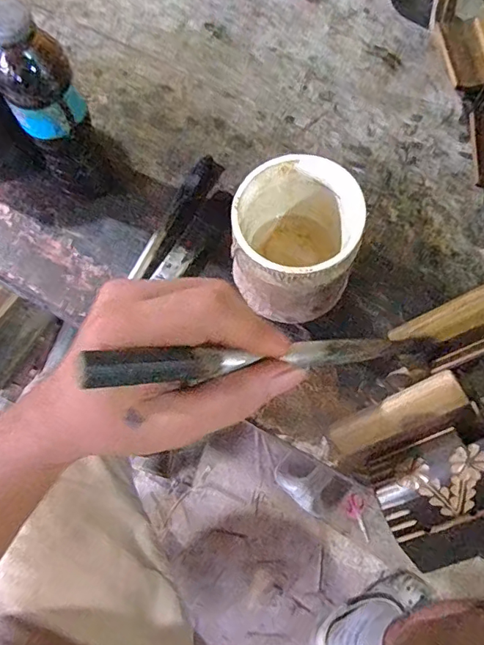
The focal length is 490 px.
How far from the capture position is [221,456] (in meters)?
0.938

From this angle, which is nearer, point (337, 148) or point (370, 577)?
point (337, 148)

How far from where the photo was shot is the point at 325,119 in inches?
20.73

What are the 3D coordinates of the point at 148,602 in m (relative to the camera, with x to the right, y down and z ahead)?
(-0.093, 0.278, 0.462)

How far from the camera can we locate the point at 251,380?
22.0 cm

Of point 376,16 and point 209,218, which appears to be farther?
point 376,16

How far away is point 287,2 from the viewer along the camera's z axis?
1.872 ft

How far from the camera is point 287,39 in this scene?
55.7 centimetres

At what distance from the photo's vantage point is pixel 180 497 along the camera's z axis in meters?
0.920

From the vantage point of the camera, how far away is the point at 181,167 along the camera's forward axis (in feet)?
1.677

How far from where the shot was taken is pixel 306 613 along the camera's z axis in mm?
853

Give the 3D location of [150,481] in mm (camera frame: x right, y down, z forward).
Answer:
(-178, 311, 926)

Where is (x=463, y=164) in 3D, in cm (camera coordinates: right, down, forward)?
(22.0, -15.5, 50.3)

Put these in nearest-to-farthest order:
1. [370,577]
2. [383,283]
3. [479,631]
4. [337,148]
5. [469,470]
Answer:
[469,470] → [479,631] → [383,283] → [337,148] → [370,577]

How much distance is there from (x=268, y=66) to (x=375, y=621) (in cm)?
72.0

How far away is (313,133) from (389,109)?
0.274 feet

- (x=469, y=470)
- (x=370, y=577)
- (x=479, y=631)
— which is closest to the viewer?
(x=469, y=470)

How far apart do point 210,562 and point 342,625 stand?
11.21 inches

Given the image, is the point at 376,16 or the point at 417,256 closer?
the point at 417,256

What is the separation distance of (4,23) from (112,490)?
1.379 ft

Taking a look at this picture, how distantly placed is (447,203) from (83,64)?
41.3 cm

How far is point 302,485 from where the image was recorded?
70.3 centimetres
